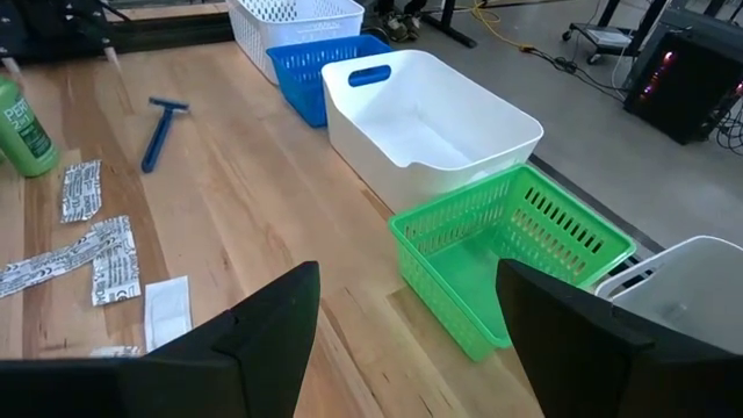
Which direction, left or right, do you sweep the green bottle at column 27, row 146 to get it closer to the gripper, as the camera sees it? right
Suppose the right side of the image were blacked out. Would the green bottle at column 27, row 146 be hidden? no
